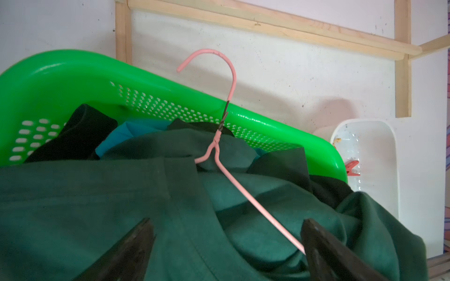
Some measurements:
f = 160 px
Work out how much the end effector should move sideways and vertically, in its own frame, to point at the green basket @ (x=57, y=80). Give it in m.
left: 0.148 m, then up: 0.068 m
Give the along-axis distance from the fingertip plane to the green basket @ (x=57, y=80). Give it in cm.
8.1 cm
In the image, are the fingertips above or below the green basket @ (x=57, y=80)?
below
